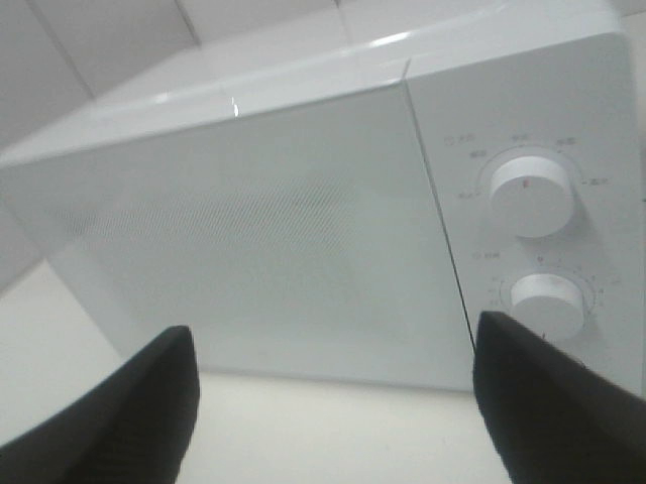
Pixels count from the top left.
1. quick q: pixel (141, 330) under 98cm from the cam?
yes
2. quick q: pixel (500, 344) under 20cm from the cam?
yes
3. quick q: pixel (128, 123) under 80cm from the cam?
yes
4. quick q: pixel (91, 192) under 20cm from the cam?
no
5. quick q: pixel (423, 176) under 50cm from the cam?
yes
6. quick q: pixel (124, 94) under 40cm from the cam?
no
